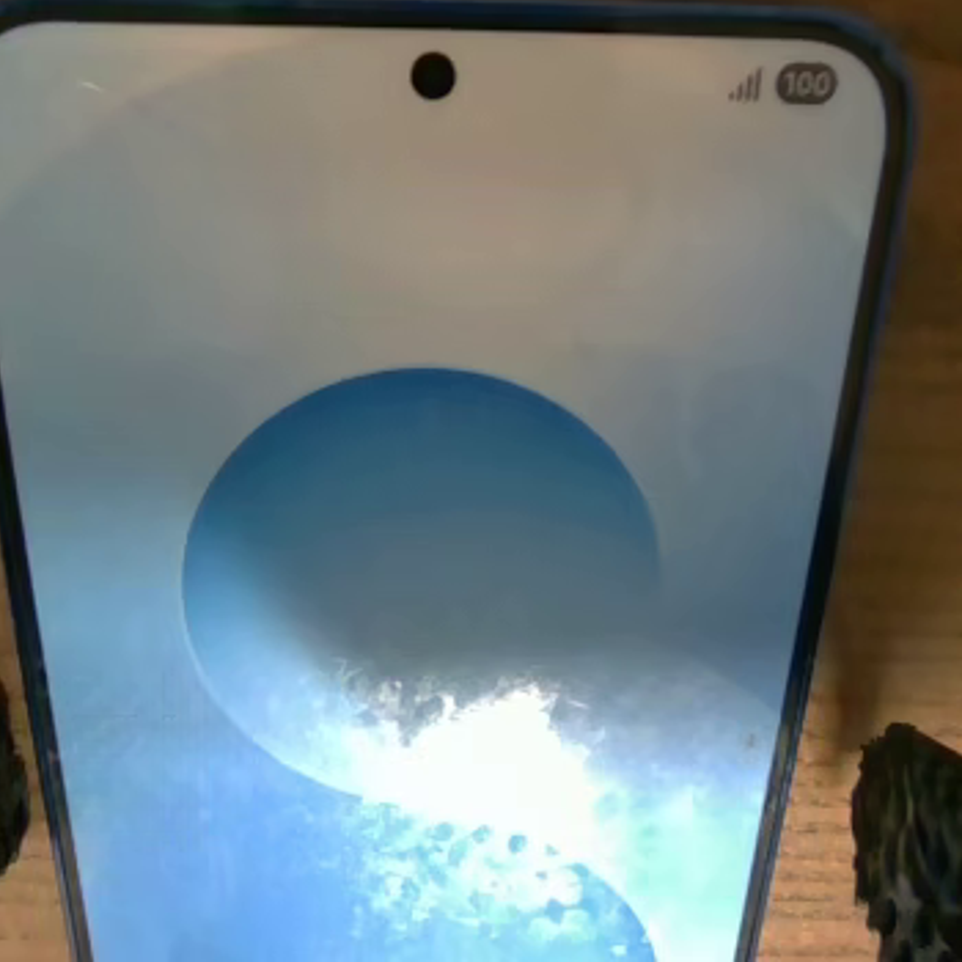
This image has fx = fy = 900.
Relative to the claw's center line in the wrist camera, how far up or down is the phone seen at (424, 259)? (Unit: m) Leave out the unit. Use signs: + is down.
Answer: -0.054
What is the depth value of the phone? (Unit: m) Leave out the unit.
Answer: 0.079
